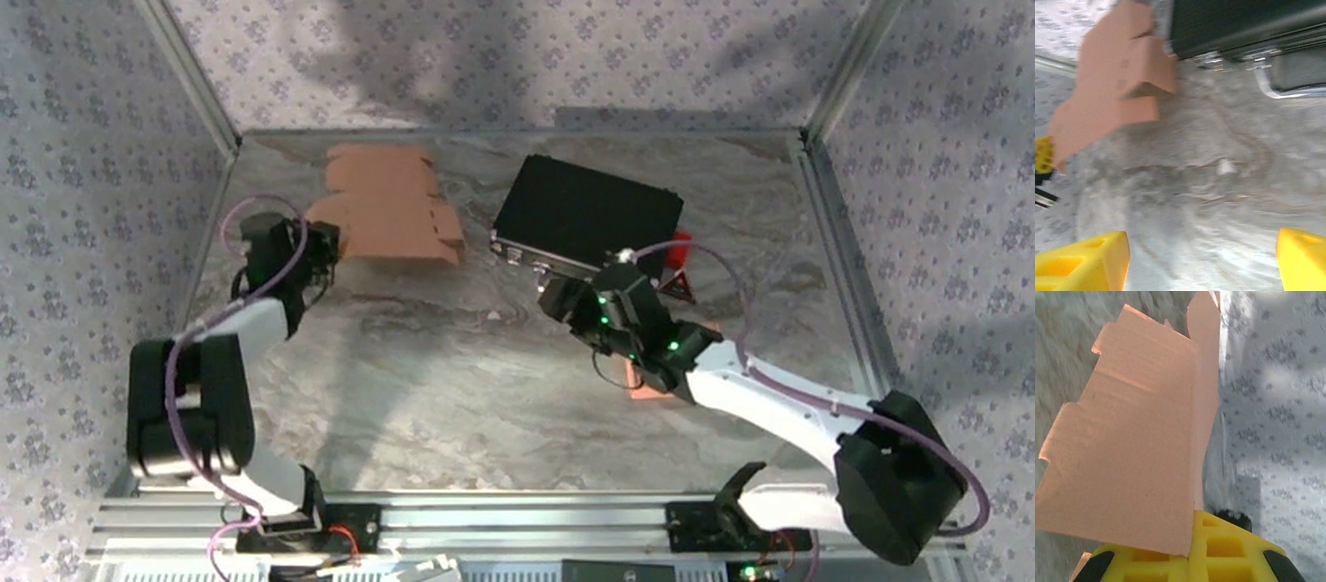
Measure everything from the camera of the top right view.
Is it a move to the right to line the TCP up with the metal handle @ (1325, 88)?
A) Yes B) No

A)

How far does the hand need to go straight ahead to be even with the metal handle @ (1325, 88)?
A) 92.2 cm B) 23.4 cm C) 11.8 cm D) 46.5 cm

C)

